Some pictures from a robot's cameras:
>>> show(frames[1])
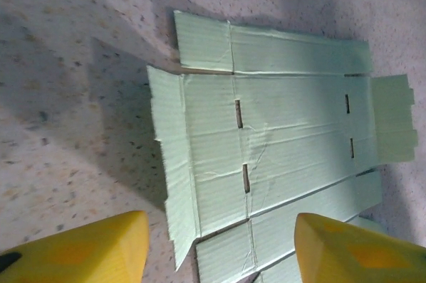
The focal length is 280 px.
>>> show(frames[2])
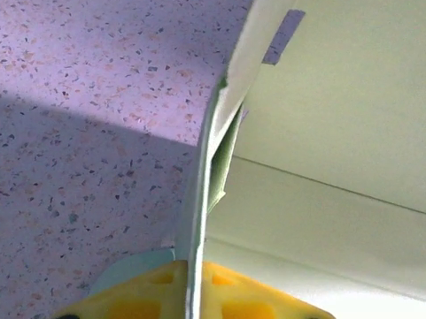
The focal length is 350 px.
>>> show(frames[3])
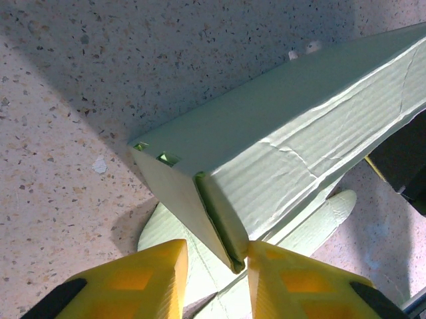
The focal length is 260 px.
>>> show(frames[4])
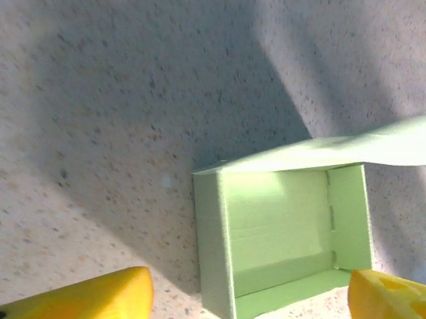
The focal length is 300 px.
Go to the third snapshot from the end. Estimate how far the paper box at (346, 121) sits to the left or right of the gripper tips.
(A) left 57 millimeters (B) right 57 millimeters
B
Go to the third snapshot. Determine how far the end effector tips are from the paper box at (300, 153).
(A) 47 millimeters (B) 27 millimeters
A
